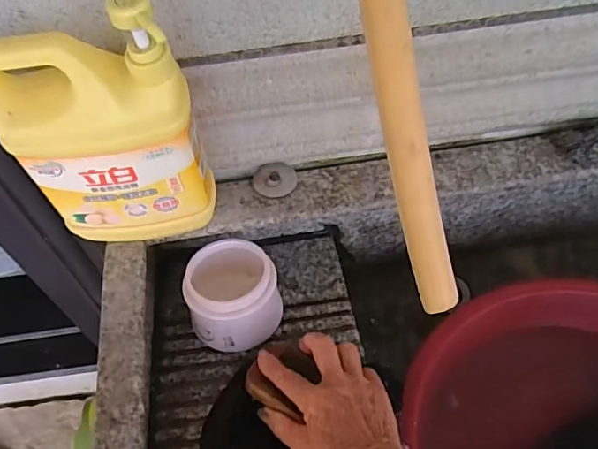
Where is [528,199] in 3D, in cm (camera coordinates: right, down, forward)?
(28.7, -3.2, 65.2)

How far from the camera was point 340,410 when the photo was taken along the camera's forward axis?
406 millimetres

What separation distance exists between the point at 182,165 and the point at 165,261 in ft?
0.701

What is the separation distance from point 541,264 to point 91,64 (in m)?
0.628

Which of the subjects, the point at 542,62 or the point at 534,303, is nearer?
the point at 542,62

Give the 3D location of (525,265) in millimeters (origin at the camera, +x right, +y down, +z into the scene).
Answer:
(309, 56, 712)

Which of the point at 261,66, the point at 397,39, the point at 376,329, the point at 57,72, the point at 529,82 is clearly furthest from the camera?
the point at 376,329

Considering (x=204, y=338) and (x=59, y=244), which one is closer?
(x=204, y=338)

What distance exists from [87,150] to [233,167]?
0.185 metres

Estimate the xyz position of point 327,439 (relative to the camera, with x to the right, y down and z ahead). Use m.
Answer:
(0.022, 0.169, 0.398)

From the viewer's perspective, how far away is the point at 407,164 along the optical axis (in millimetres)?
270

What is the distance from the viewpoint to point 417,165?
0.884 feet

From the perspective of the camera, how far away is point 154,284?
0.587m

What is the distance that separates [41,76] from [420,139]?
26.6 centimetres

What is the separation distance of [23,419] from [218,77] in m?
0.942

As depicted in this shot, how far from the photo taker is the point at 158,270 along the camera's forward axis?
0.593 meters

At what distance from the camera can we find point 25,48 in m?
0.337

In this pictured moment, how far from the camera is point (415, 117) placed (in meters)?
0.257

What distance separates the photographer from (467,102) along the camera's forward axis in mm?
509

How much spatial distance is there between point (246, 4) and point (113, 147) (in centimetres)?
15.5

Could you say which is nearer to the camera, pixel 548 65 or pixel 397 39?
pixel 397 39

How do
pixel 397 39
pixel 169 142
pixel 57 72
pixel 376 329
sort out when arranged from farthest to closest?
1. pixel 376 329
2. pixel 169 142
3. pixel 57 72
4. pixel 397 39

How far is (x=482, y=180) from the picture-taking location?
1.761ft
